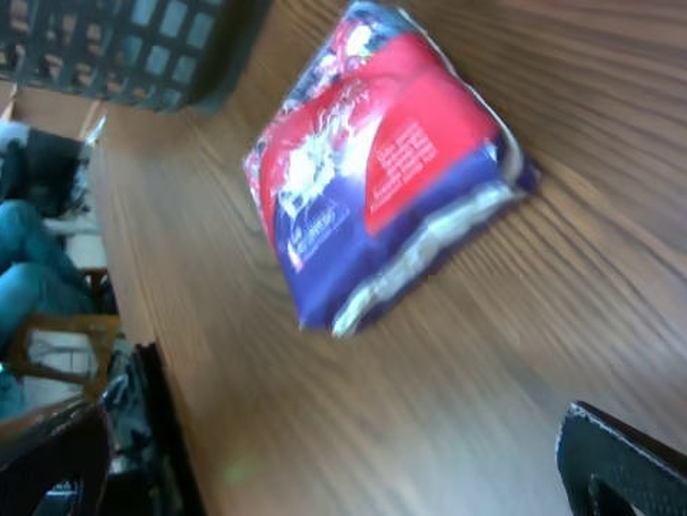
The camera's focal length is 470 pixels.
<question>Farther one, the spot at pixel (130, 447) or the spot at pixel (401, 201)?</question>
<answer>My answer is the spot at pixel (130, 447).</answer>
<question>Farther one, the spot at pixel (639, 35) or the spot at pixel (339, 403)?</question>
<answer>My answer is the spot at pixel (339, 403).</answer>
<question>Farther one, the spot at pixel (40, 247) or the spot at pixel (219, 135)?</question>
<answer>My answer is the spot at pixel (40, 247).</answer>
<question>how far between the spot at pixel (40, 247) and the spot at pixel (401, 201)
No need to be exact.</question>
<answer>roughly 234 cm</answer>
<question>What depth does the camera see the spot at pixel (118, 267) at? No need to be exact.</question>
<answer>About 58 cm.</answer>
